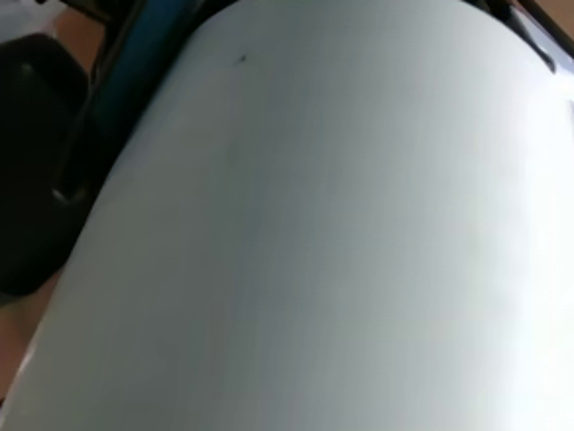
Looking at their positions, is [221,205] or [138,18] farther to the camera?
[138,18]

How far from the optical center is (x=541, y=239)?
7.4cm

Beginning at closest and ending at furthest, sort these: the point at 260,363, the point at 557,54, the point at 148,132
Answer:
the point at 260,363 < the point at 148,132 < the point at 557,54

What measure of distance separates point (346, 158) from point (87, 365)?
1.35 inches

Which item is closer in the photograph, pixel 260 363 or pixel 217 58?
pixel 260 363

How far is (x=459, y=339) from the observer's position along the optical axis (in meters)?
0.06

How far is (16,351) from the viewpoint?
506mm

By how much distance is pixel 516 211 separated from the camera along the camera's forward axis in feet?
0.24

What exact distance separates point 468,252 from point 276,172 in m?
0.02

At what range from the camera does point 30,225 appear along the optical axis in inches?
22.54

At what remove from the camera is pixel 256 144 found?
7.5 centimetres

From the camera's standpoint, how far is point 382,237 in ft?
0.22

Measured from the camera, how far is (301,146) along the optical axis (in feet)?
0.24

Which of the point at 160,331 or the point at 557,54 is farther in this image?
the point at 557,54

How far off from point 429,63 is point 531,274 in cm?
3.0

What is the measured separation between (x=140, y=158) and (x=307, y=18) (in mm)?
30

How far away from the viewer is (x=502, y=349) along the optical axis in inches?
2.49

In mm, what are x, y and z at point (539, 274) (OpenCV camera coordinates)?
(29, 7, 71)

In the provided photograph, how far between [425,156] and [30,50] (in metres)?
0.68

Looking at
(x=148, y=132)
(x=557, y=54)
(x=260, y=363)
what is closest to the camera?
(x=260, y=363)

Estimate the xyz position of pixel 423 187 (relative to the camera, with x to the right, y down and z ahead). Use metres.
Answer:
(0.015, -0.003, 0.071)

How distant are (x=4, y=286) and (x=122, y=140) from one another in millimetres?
470

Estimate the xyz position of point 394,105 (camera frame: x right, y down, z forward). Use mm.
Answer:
(13, -14, 77)
